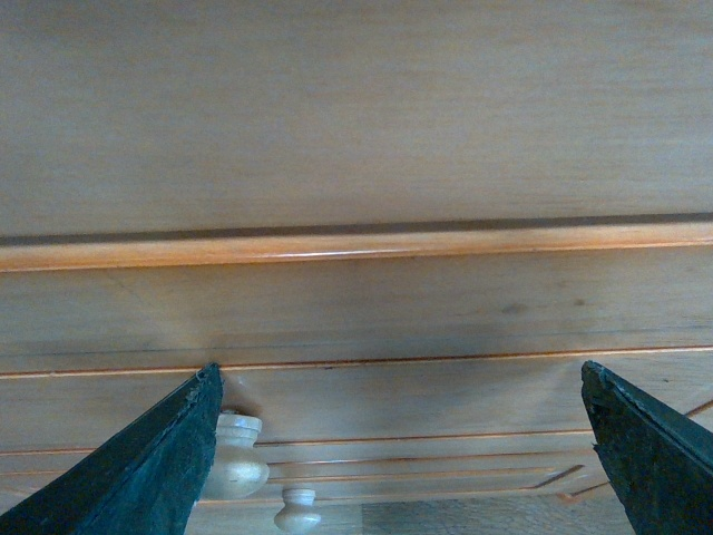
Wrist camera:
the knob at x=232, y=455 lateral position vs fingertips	left: 4.0 centimetres
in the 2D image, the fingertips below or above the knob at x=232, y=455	above
